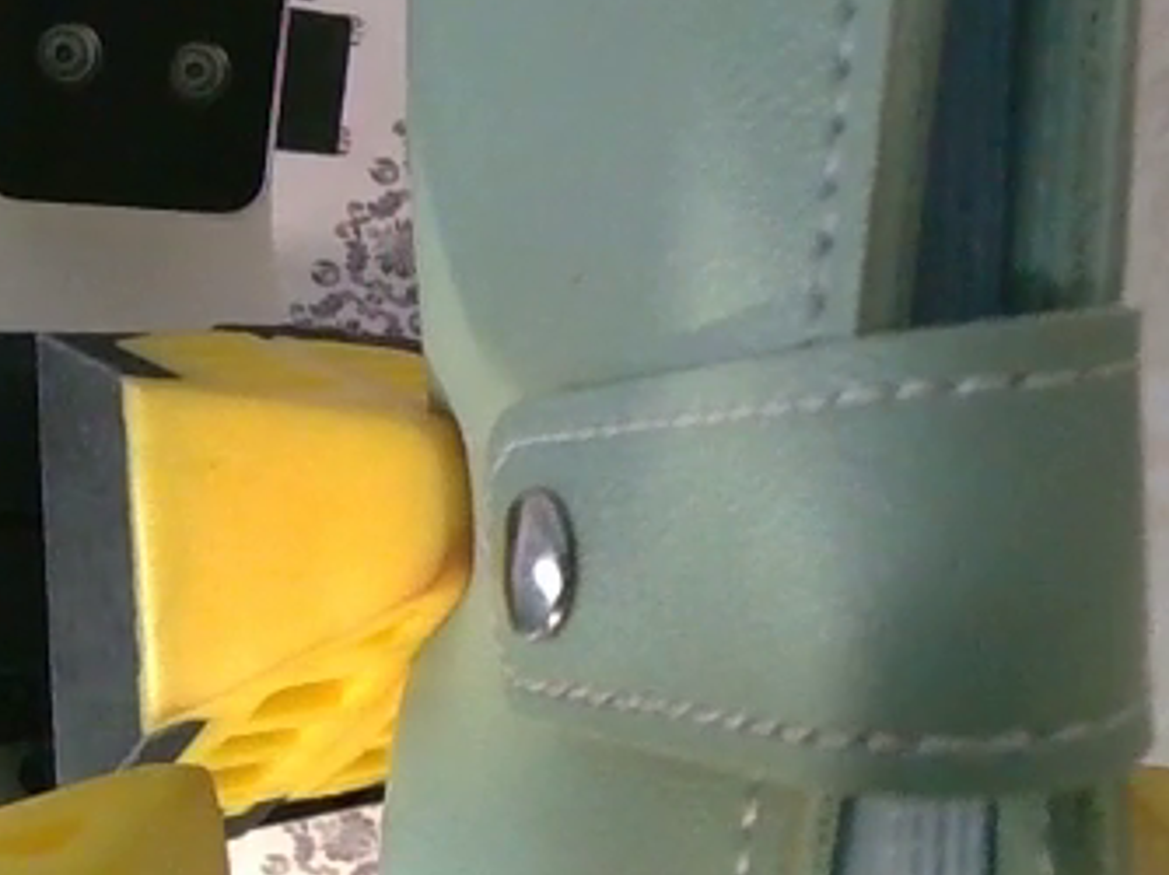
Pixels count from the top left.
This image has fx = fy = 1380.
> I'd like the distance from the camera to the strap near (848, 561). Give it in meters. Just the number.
0.071
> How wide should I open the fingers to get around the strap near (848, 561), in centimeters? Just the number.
2.3
